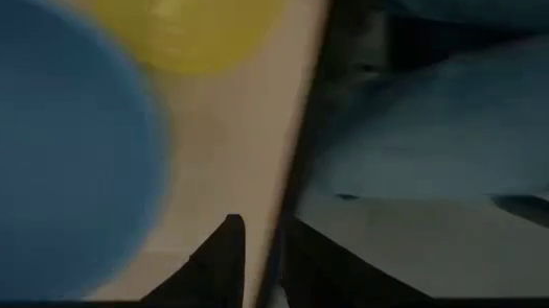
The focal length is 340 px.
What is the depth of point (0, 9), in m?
0.174
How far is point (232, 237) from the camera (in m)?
0.084
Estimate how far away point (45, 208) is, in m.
0.237
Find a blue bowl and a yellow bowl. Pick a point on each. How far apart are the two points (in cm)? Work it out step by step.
Blue bowl: at (32, 148), depth ≈ 22.9 cm
Yellow bowl: at (190, 23), depth ≈ 23.3 cm
Difference in the image plane ≈ 13.8 cm
Depth difference = 23.3 - 22.9 = 0.4 cm
Straight-line distance = √(difference in the image plane² + depth difference²) = √(13.8² + 0.4²) = 13.8 cm
